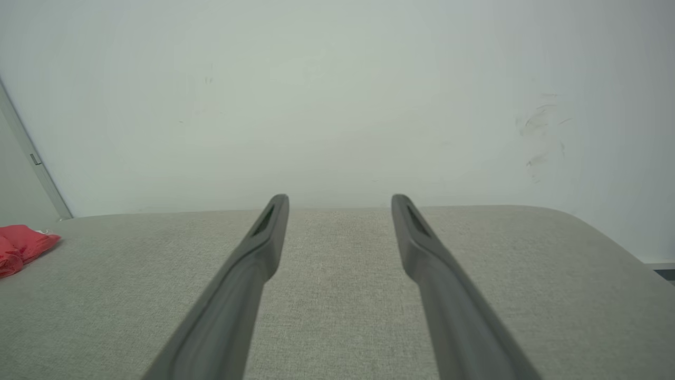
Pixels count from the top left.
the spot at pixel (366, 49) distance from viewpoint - 532 mm
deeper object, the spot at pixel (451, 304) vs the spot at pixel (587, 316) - the spot at pixel (587, 316)
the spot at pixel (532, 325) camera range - 230 mm
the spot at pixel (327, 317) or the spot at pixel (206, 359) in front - the spot at pixel (206, 359)
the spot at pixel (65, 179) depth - 767 mm
